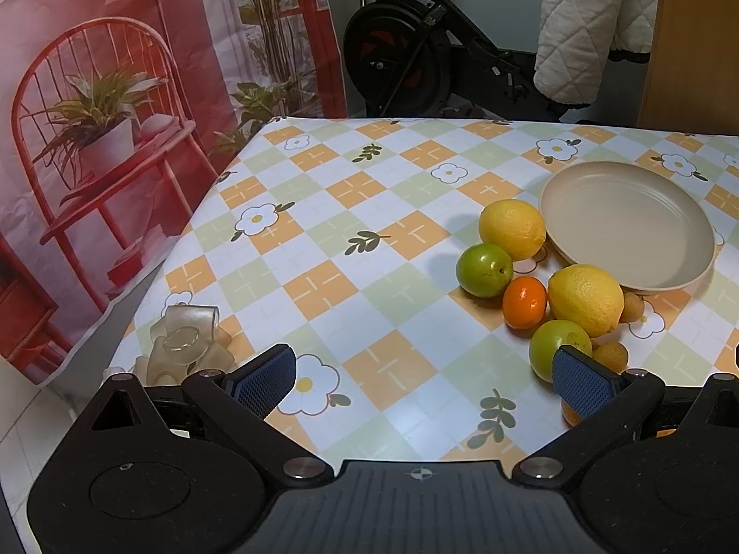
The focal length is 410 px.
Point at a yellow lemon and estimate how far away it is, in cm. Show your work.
Position in the image: (514, 226)
Opposite edges: (483, 208), (541, 244)
Size in the image = √((541 − 483)² + (244 − 208)²) = 68 px
Physical size ≈ 6.1 cm
Distance = focal length × physical size ÷ size in the image = 410 × 6.1 ÷ 68 = 36.8 cm
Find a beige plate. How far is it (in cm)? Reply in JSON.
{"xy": [613, 216], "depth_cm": 39.9}
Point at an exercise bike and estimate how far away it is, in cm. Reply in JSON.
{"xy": [406, 65], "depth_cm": 125.8}
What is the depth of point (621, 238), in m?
0.378
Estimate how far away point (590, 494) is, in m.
0.051
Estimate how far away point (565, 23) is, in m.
0.736
